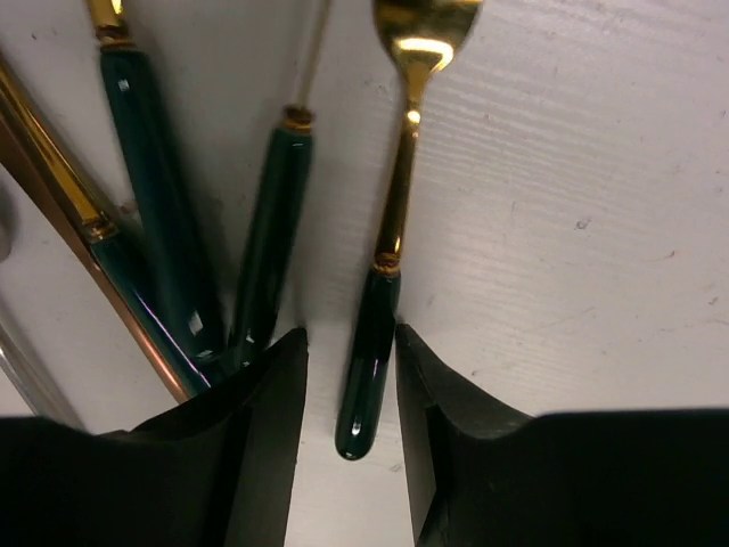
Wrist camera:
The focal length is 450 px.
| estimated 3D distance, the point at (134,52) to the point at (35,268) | 8 cm |
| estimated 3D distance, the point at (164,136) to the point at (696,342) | 18 cm |
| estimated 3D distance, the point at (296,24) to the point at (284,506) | 11 cm |
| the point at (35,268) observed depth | 14 cm |
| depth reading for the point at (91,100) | 11 cm |
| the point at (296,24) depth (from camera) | 10 cm |
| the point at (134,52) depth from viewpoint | 10 cm |
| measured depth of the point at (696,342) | 16 cm |
